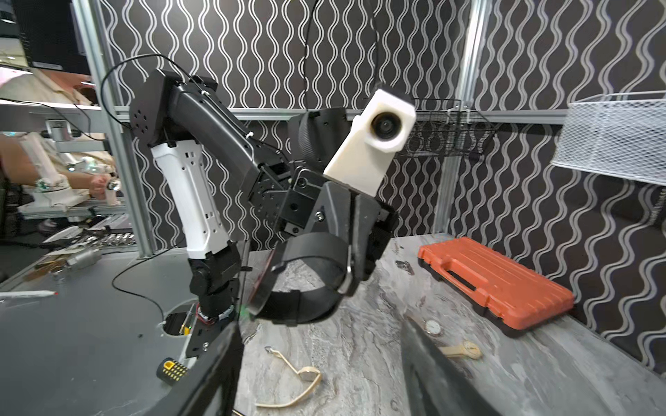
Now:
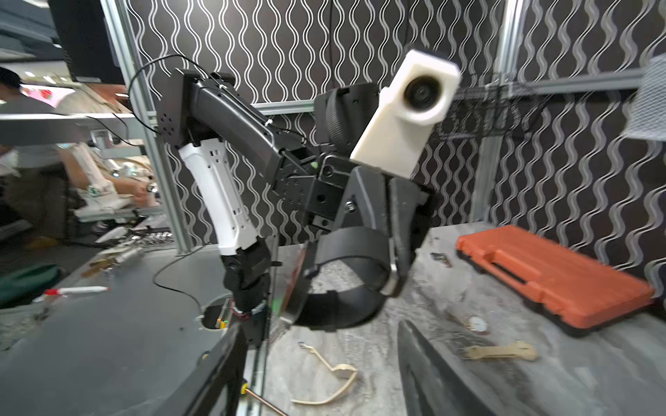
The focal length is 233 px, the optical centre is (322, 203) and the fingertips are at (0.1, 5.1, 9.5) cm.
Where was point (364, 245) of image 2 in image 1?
[327, 248]
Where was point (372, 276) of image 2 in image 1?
[332, 276]
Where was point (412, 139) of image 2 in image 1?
[377, 162]
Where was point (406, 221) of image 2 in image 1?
[365, 232]
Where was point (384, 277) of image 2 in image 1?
[341, 277]
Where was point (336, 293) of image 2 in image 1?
[300, 292]
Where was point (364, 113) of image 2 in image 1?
[334, 134]
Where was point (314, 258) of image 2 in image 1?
[281, 256]
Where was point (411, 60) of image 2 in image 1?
[377, 98]
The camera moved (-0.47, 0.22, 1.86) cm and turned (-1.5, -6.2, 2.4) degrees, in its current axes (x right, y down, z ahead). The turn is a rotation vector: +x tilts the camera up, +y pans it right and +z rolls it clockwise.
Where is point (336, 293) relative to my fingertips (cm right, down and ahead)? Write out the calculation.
Same point in image 1: (300, 292)
Lens distortion: small
Corrected for the turn = (300, 292) rotated by (1.5, 6.2, -2.4) degrees = (329, 285)
Disparity in y = 285 - 293 = -8 px, too small to triangulate
Estimated depth ~ 13.6 cm
Right of the camera ~ 0.8 cm
Down from the camera ~ 4.9 cm
Offset = (right, down, depth) - fingertips = (0.8, 4.9, 13.6) - (0.1, 5.1, 9.5) = (0.7, -0.2, 4.1) cm
Would the fingertips close on that exact spot? no
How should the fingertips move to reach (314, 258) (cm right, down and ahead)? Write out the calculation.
Same point in image 1: (281, 256)
Lens distortion: small
Corrected for the turn = (281, 256) rotated by (1.5, 6.2, -2.4) degrees = (309, 250)
Disparity in y = 250 - 258 = -8 px, too small to triangulate
Estimated depth ~ 10.9 cm
Right of the camera ~ -0.4 cm
Down from the camera ~ 2.4 cm
Offset = (right, down, depth) - fingertips = (-0.4, 2.4, 10.9) - (0.1, 5.1, 9.5) = (-0.5, -2.7, 1.4) cm
Would the fingertips close on that exact spot? no
